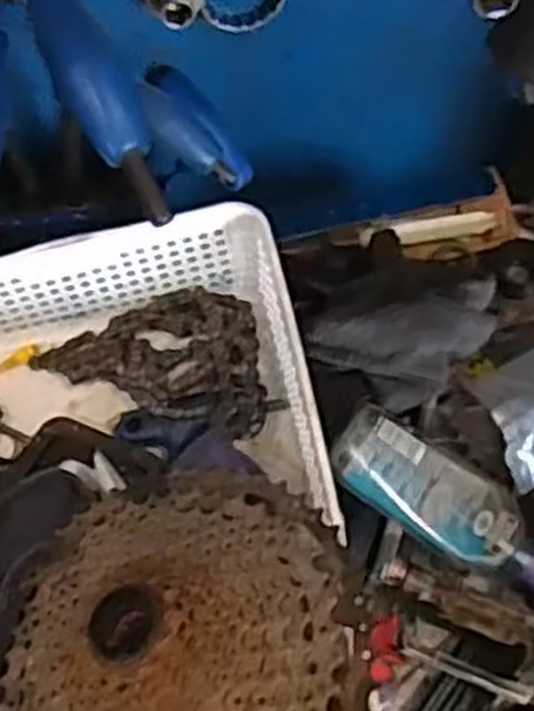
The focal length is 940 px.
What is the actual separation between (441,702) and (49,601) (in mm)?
249

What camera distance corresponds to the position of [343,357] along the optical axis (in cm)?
61.2

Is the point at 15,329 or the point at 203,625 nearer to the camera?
the point at 203,625

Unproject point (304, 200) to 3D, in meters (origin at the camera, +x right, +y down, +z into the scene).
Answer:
(0.028, -0.119, 0.715)

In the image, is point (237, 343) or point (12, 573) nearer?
point (12, 573)

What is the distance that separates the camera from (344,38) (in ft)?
2.00

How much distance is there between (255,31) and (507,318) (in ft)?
0.90

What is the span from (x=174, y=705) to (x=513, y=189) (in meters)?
0.51

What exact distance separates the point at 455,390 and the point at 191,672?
13.50 inches

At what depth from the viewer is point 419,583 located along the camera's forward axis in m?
0.59

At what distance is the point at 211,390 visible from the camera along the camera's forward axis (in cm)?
55.7

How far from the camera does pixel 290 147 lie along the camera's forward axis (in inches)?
26.59

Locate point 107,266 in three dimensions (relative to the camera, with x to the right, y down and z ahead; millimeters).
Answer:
(-98, -55, 570)

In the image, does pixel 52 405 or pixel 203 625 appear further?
pixel 52 405

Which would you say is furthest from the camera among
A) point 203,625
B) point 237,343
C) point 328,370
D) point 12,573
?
point 328,370

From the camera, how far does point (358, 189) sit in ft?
2.40

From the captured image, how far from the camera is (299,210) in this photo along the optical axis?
0.72 m

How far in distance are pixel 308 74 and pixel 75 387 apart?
26.0 cm

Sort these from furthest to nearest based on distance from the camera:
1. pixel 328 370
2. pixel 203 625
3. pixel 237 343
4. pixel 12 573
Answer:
pixel 328 370 > pixel 237 343 > pixel 12 573 > pixel 203 625

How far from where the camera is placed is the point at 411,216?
2.410 ft

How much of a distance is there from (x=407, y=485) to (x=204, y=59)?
0.967 feet

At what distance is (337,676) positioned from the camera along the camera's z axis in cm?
40.5

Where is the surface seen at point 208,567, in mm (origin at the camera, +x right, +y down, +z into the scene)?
(-27, 96, 435)
